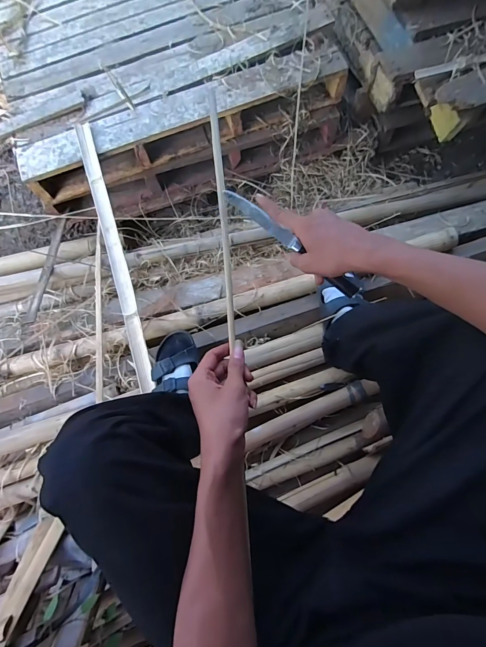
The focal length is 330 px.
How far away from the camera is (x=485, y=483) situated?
34.1cm

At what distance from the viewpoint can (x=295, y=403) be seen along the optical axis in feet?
2.661

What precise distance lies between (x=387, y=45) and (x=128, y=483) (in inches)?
46.96

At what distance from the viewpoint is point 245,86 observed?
954 mm

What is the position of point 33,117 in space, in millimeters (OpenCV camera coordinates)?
(-612, -603, 967)

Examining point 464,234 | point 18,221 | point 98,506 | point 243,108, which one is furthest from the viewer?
point 18,221

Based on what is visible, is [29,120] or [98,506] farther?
[29,120]

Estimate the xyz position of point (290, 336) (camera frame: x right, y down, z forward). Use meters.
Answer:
(0.116, 0.031, 0.820)

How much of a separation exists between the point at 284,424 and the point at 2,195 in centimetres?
138.0

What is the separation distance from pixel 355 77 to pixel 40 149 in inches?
39.27

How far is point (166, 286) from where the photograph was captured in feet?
3.198

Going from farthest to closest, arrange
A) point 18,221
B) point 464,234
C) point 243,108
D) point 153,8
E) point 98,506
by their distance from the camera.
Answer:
point 18,221 > point 153,8 > point 243,108 > point 464,234 > point 98,506

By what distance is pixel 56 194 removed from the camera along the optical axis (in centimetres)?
101.8

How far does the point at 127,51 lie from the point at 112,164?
1.142 ft

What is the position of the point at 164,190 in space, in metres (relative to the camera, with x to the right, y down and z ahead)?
(-0.268, -0.455, 1.136)

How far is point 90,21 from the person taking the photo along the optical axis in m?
1.070

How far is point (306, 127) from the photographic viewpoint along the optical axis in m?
1.045

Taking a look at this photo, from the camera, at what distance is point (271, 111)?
102.8 centimetres

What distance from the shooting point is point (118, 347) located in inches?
33.88

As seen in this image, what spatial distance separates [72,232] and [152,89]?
0.586m

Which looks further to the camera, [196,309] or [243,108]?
[243,108]

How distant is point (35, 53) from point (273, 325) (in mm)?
1150

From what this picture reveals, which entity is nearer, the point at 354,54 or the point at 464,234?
the point at 464,234
